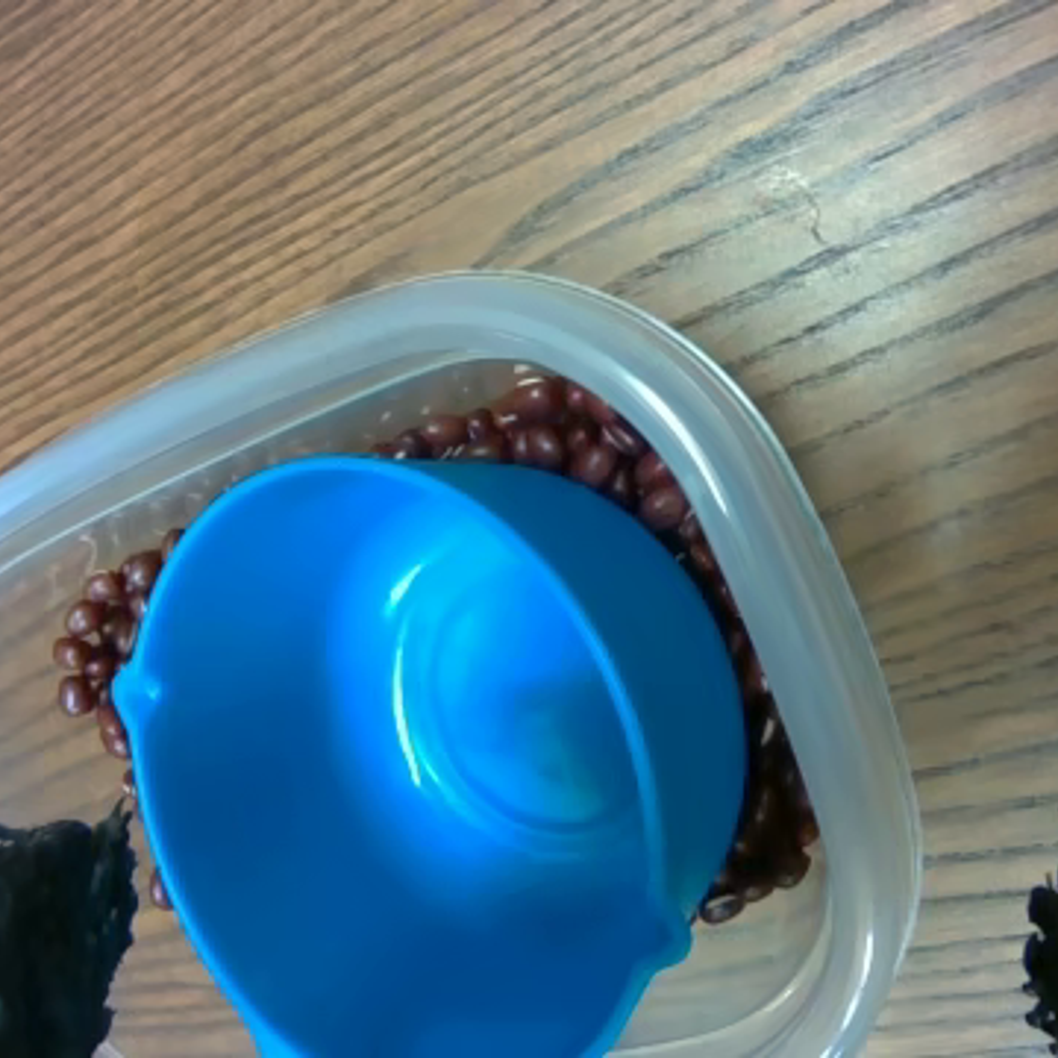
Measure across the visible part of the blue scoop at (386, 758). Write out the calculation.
Physical span ≈ 8.9 cm
Edge pixels: (136, 758), (742, 758)
Apparent span = 742 - 136 = 606 px
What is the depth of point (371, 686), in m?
0.168
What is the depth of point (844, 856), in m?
0.105
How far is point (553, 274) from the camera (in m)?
0.181
